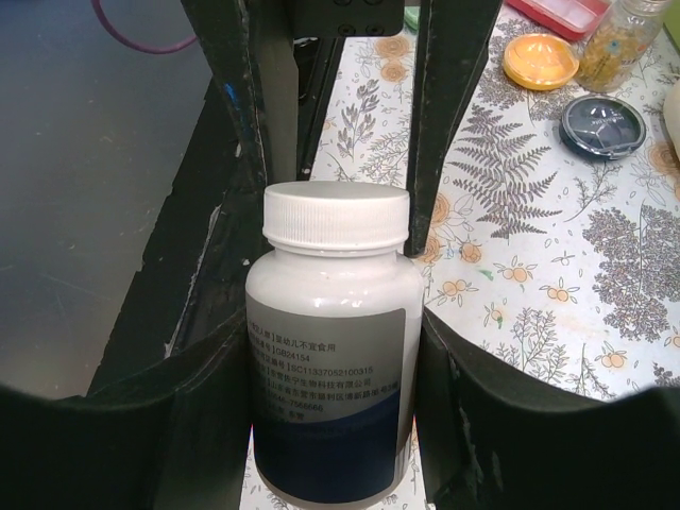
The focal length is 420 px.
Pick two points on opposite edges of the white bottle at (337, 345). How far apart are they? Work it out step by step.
Real size ≈ 4.5 cm
Endpoints: (250, 345), (418, 345)
Size in the image = 418 - 250 = 168 px
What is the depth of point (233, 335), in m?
0.110
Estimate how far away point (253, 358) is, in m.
0.114
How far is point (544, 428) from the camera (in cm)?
5.0
